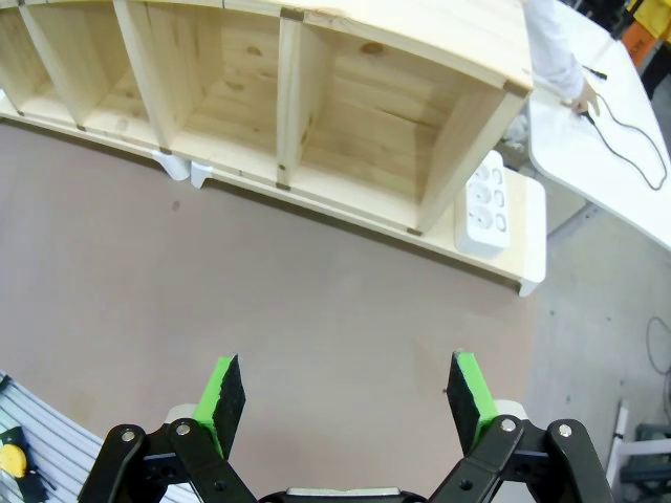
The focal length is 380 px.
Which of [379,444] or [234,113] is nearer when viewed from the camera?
[379,444]

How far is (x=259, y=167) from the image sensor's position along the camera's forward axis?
508 millimetres

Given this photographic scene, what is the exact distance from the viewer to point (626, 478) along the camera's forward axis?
1.25 metres

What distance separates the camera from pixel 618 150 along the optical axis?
786mm

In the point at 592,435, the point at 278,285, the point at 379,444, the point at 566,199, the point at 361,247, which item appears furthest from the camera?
the point at 566,199

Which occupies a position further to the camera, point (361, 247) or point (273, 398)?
point (361, 247)

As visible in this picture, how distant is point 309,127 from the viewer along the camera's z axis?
0.50m

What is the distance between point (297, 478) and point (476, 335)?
32.3cm

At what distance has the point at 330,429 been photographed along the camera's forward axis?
45.6cm

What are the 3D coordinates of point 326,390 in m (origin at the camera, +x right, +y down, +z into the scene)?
(-0.012, 0.169, 0.475)

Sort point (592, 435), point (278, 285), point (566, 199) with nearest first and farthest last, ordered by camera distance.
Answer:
point (278, 285), point (592, 435), point (566, 199)

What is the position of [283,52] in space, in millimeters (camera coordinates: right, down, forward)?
(-47, -186, 306)

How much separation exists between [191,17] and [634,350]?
2.32m

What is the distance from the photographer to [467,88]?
0.45 metres

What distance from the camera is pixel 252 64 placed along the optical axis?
0.55m

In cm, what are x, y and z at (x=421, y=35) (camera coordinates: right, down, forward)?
(6.7, -17.5, 25.6)

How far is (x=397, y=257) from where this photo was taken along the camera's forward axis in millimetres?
563

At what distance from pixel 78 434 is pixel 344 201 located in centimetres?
49.8

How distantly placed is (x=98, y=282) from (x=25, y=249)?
17.0 centimetres

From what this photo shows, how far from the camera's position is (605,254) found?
1775 mm

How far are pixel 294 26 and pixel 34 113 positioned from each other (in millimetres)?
572

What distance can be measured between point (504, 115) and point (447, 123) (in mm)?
235

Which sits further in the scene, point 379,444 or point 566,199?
point 566,199
